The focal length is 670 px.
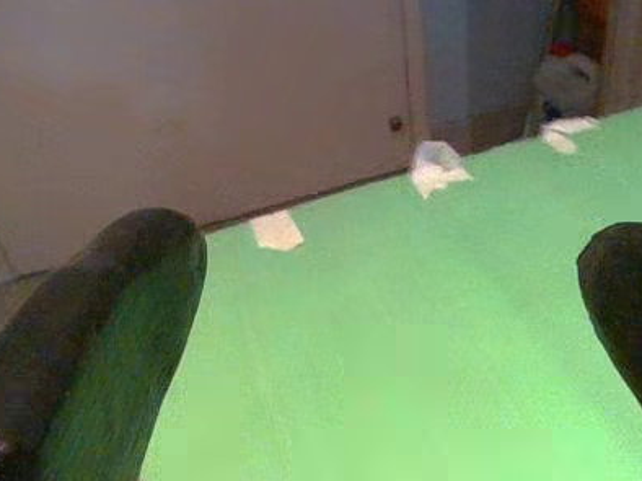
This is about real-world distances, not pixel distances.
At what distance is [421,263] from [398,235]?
3.5cm

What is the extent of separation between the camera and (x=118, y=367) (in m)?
0.074

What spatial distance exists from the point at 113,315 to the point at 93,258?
0.012 meters

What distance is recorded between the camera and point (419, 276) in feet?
1.491

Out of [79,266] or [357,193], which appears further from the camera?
[357,193]

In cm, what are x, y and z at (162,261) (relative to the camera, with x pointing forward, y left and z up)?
(8.5, 2.0, -0.3)

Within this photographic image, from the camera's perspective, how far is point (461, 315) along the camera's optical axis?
0.421 m

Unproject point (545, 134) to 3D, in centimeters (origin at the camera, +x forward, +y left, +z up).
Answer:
(56.4, -19.5, 9.1)

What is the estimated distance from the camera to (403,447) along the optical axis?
14.03 inches

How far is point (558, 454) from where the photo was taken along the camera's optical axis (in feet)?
1.111

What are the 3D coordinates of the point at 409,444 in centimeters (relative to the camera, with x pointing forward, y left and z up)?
(35.7, -4.7, -10.8)

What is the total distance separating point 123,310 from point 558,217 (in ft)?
1.477

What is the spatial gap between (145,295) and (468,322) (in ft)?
1.172

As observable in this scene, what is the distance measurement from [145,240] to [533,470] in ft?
0.991

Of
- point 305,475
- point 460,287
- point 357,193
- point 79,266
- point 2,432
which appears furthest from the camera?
point 357,193

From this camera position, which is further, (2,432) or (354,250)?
(354,250)

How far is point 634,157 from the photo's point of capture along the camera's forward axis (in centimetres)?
52.1

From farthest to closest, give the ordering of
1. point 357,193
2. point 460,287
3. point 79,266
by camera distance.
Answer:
point 357,193 > point 460,287 > point 79,266

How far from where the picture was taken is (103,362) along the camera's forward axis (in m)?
0.070

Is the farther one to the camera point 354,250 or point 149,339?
point 354,250

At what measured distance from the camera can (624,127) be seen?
556 millimetres

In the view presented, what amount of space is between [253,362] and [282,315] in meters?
0.041

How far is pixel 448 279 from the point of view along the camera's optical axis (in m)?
0.447
